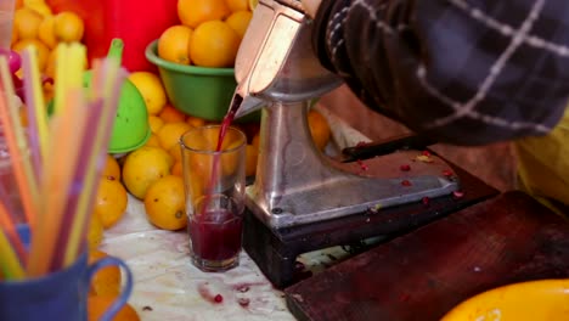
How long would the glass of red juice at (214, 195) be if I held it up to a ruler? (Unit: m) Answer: about 0.163 m
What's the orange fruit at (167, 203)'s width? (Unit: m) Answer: about 0.061 m
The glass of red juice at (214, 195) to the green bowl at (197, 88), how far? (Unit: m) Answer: about 0.225 m
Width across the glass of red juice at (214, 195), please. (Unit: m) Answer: about 0.064 m
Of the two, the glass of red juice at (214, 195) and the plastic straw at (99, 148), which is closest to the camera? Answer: the plastic straw
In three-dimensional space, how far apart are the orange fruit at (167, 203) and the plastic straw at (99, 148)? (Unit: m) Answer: about 0.433 m
